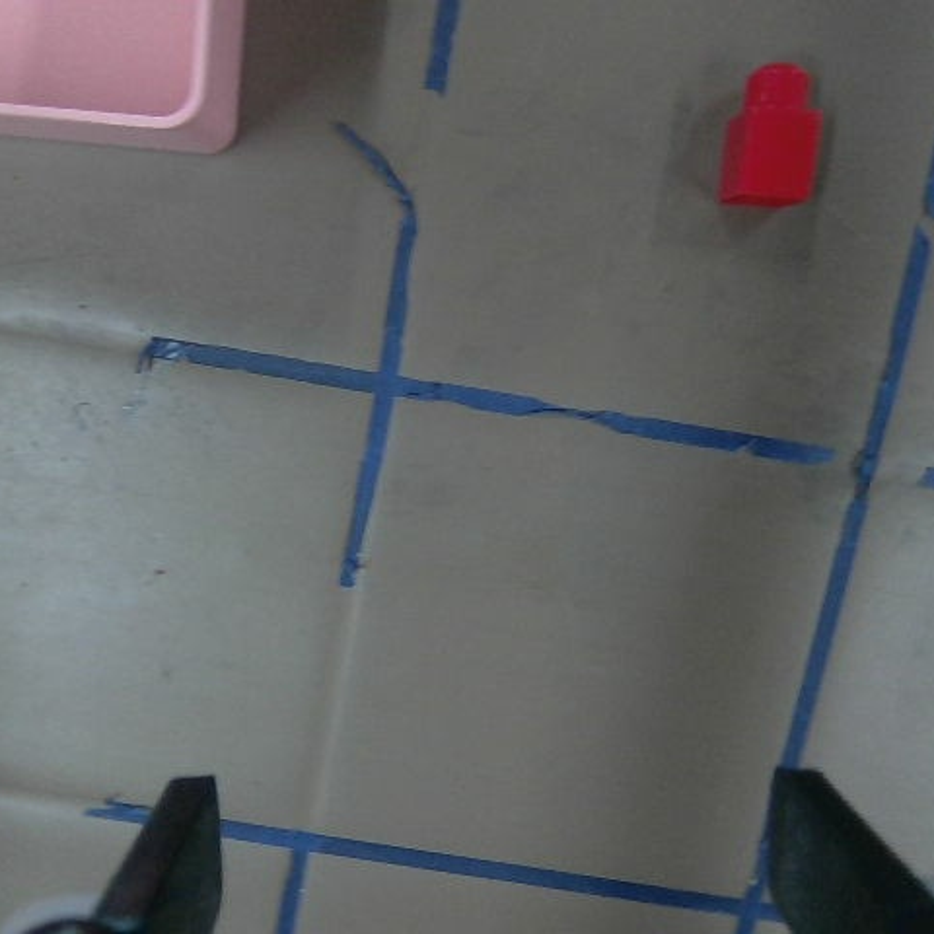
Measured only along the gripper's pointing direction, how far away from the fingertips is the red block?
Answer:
About 24.9 cm.
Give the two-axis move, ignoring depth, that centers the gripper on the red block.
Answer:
Right 13.9 cm and up 17.4 cm.
